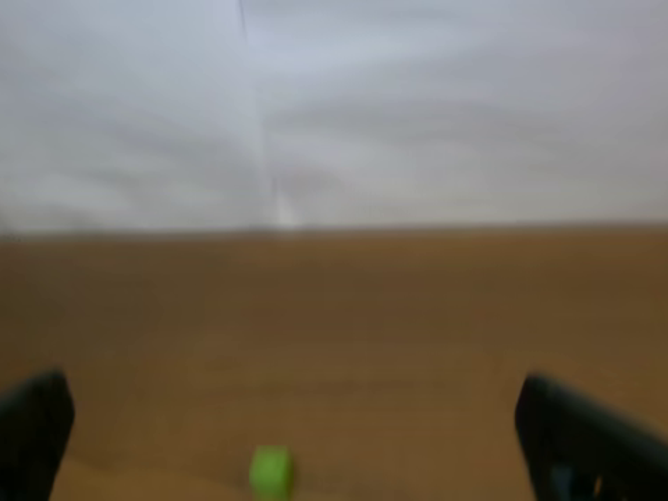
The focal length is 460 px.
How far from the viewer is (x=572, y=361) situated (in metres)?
0.421

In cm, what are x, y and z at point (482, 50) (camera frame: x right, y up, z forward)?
(15.5, 21.1, 49.8)

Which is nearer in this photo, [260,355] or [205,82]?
[260,355]

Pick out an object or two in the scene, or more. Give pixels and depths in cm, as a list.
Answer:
- small green cube (272,471): 33.6 cm

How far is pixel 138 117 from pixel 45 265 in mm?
273

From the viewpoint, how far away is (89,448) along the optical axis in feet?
1.286

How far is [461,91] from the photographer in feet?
1.729

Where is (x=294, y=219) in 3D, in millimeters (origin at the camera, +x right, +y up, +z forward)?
(-60, 46, 672)

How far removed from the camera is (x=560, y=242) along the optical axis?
56.0 centimetres

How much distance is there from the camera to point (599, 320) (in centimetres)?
45.6

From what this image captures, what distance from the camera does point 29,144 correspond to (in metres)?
0.668

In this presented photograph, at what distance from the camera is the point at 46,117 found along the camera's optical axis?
63.4 centimetres

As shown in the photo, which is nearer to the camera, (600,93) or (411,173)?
(600,93)

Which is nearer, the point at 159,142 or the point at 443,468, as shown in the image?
the point at 443,468

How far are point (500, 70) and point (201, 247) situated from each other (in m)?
0.440

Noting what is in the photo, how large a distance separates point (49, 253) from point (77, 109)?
0.234m

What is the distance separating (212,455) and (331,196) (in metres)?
0.375

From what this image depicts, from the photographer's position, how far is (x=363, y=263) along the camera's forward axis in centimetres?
57.2
